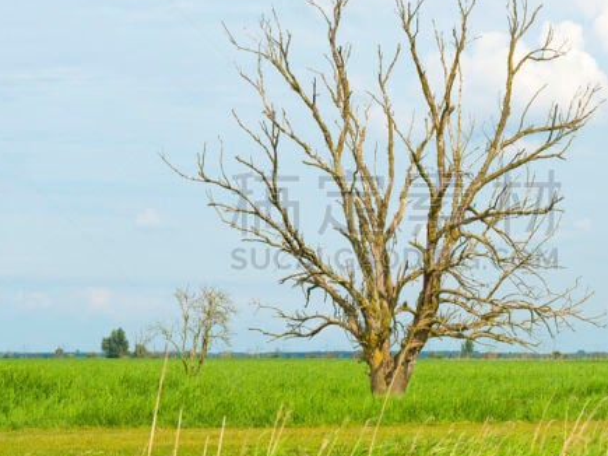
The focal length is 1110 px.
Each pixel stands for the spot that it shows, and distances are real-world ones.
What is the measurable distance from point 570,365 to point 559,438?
59.1 m

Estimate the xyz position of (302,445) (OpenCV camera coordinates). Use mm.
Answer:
(-14, 2891, 14852)

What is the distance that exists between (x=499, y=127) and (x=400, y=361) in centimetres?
525

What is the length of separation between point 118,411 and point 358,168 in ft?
22.1

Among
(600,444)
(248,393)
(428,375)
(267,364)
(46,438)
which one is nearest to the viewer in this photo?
(600,444)

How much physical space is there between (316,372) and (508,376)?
38.0 ft

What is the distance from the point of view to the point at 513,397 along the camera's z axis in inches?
871

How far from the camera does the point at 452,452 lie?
24.6 feet

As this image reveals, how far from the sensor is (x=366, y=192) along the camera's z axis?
22452 millimetres

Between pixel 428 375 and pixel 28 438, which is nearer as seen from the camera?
pixel 28 438

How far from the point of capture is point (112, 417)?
20.6 meters

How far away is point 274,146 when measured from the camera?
2323 cm

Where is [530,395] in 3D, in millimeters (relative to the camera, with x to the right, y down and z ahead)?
(4727, 3494, 22958)

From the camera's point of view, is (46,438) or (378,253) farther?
(378,253)

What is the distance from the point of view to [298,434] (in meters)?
17.6

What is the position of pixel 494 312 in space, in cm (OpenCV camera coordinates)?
(396, 177, 2298)

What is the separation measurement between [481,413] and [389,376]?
3.15m

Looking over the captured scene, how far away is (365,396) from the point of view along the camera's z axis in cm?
2164

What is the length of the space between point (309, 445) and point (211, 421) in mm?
5133

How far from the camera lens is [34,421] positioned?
20.6 metres

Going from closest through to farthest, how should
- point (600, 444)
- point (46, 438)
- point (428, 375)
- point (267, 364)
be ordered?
point (600, 444) → point (46, 438) → point (428, 375) → point (267, 364)

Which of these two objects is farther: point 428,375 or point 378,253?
point 428,375

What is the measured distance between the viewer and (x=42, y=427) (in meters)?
20.2
